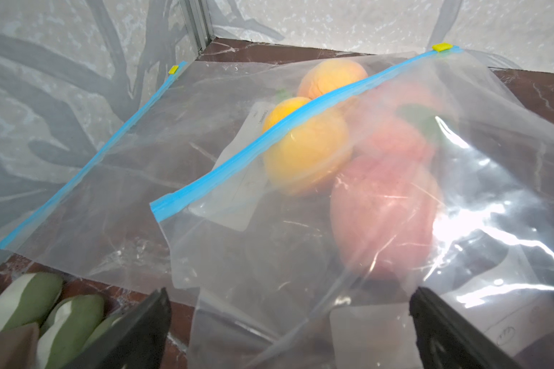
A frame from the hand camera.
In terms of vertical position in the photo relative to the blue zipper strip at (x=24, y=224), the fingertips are further down.
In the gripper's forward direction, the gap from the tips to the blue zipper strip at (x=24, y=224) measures 0.098 metres.
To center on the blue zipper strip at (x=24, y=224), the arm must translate left.
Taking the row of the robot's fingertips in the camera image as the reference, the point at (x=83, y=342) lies below it.
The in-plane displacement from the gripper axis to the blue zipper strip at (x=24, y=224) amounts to 0.224 metres to the left and 0.046 metres down.
